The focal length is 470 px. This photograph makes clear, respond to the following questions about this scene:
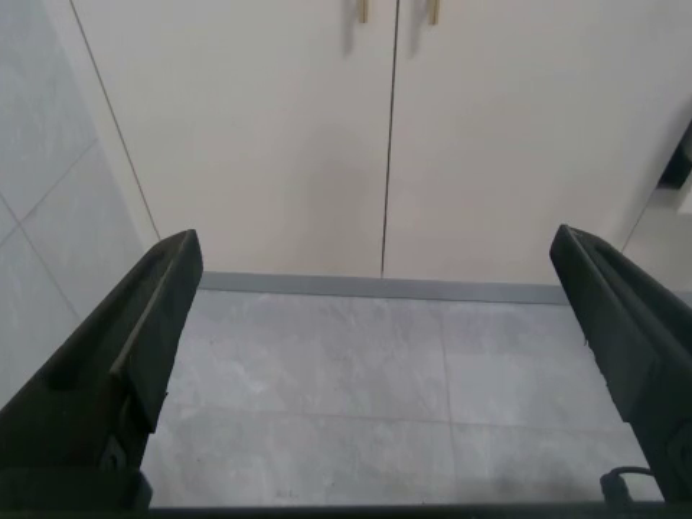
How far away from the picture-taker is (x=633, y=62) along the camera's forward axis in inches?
24.16

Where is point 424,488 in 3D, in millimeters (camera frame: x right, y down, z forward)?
(125, 364, 739)

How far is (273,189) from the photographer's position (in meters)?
0.79

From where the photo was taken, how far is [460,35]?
607 millimetres

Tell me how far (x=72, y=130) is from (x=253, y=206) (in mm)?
290

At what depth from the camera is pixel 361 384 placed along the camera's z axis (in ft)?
2.89

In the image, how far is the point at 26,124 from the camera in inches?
22.91

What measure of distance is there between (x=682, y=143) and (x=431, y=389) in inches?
22.10

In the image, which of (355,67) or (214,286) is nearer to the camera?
(355,67)

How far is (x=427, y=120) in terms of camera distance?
692 millimetres

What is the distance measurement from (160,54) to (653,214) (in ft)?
2.66

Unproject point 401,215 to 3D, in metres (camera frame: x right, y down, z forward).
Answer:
(0.096, -0.075, 0.817)

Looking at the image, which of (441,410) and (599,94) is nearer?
(599,94)

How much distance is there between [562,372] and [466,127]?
0.51m

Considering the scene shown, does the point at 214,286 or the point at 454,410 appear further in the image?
the point at 214,286

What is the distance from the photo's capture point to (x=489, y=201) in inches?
30.79

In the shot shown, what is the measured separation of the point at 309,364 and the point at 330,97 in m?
0.50

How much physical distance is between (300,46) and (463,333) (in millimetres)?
623

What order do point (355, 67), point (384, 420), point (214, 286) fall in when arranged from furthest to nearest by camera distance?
point (214, 286) > point (384, 420) > point (355, 67)

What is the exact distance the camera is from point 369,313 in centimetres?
100.8

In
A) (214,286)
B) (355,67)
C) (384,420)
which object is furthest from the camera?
(214,286)

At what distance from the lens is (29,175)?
1.937 feet

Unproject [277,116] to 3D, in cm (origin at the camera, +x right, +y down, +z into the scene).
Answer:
(-10.1, -21.2, 70.0)
